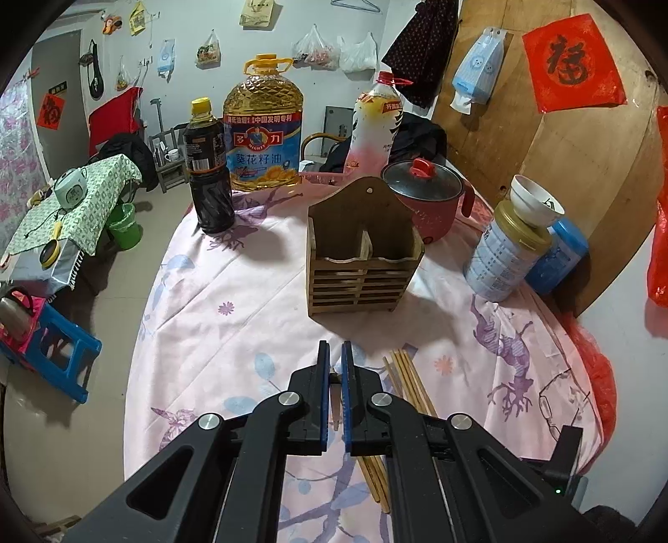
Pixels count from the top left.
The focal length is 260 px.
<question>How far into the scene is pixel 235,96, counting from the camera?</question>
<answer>0.364 meters</answer>
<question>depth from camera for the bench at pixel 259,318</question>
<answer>0.370 meters</answer>
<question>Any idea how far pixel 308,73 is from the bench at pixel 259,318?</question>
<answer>2.353 meters</answer>
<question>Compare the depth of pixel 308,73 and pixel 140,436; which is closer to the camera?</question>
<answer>pixel 140,436</answer>
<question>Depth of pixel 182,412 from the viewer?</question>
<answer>0.259 meters</answer>
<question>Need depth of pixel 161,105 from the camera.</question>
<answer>1.590 meters</answer>
